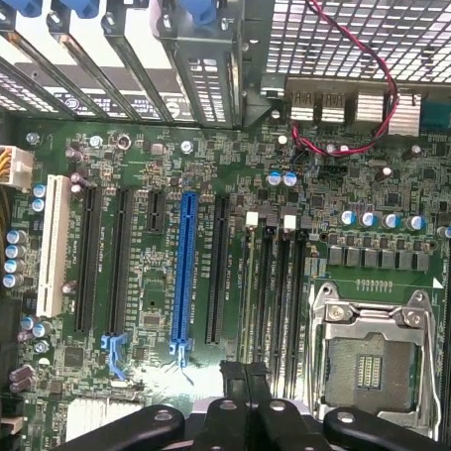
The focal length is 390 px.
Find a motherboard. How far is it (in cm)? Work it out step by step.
Position in the image: (180, 250)
Opposite edges: (9, 289), (449, 287)
Size in the image = √((449 - 9)² + (289 - 287)²) = 440 px
Real size ≈ 27.8 cm
Depth = focal length × real size / size in the image = 390 × 27.8 / 440 = 24.6 cm
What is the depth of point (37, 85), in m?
0.20
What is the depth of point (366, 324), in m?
0.23
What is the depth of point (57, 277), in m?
0.24
